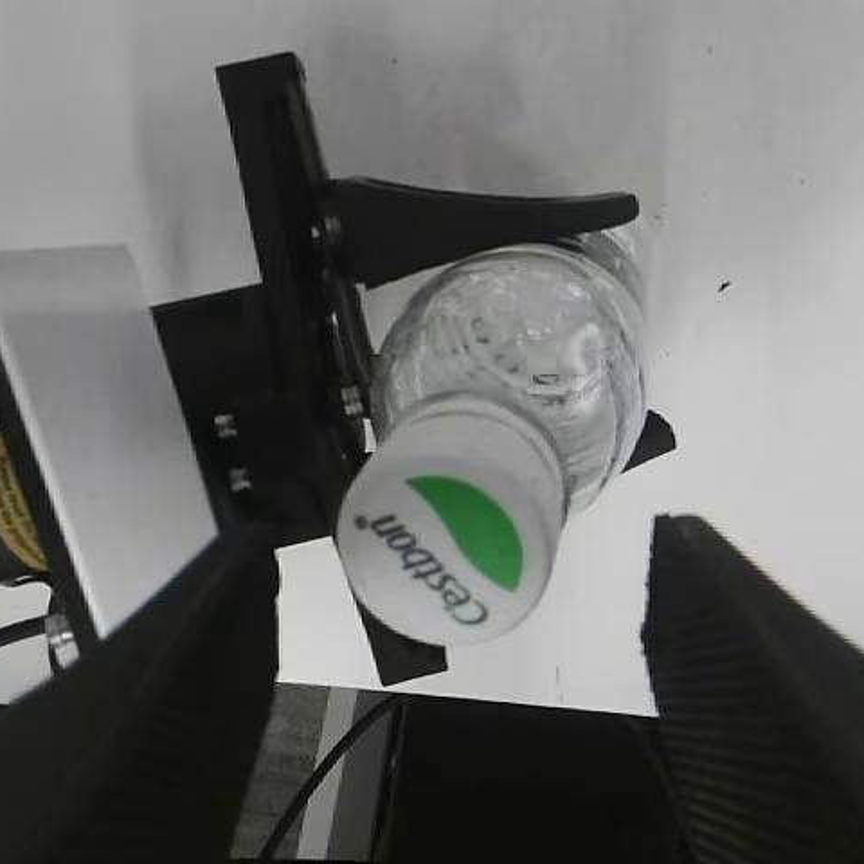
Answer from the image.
Can you tell me whether the cap at (452, 517) or the bottle is smaller in real life?
A: the cap
B: the bottle
A: the cap
To bring the bottle over to the cap at (452, 517), does the robot need to move it down or up in the image?
A: down
B: up
A: down
